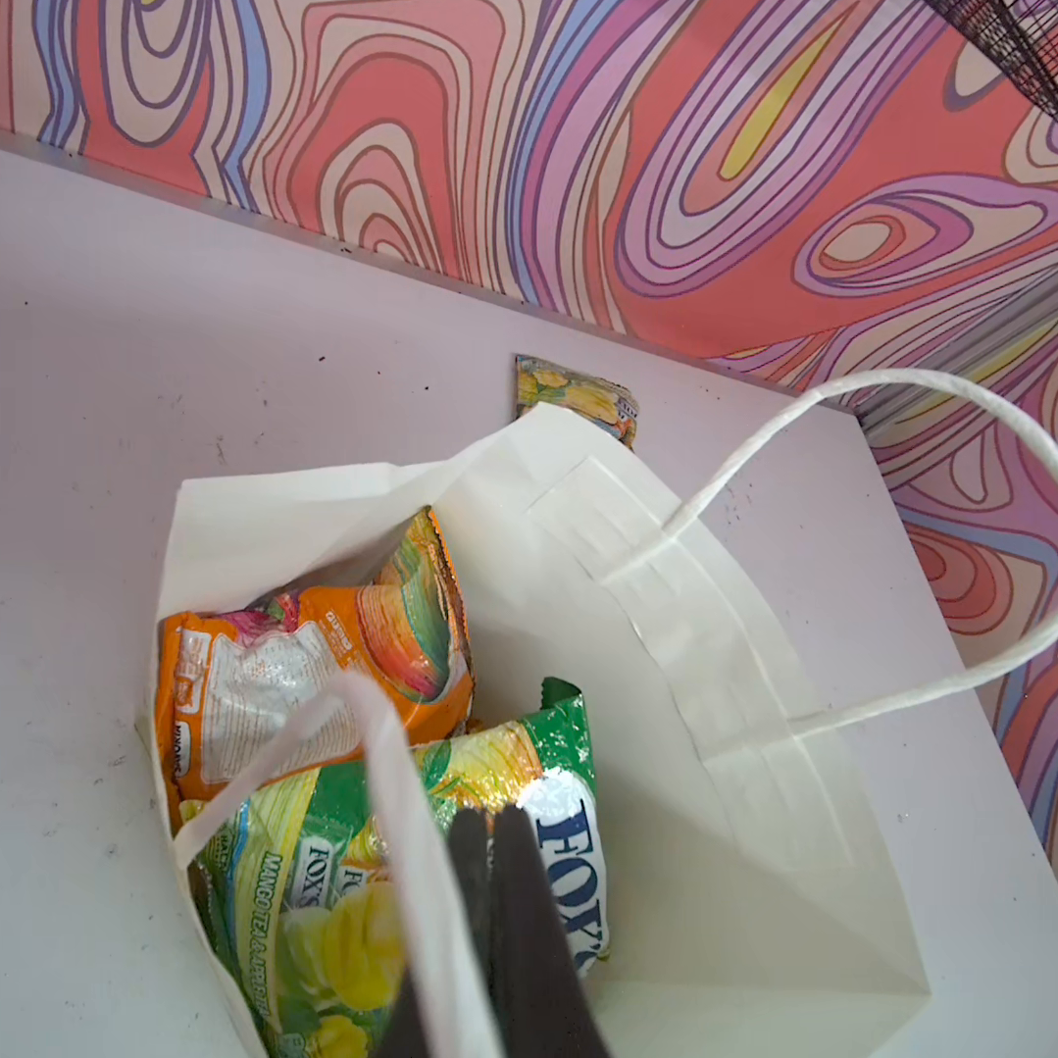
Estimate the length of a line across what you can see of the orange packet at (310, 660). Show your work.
True size ≈ 11.7 cm
Edge pixels: (155, 708), (463, 614)
Size in the image = √((463 - 155)² + (708 - 614)²) = 322 px
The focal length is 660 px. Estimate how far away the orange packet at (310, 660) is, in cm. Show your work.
Distance = focal length · true size / size in the image = 660 · 11.7 / 322 = 24.0 cm
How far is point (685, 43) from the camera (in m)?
0.515
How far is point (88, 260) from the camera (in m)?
0.465
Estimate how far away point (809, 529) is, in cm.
72.3
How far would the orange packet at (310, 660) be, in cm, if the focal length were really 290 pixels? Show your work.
Distance = focal length · true size / size in the image = 290 · 11.7 / 322 = 10.5 cm
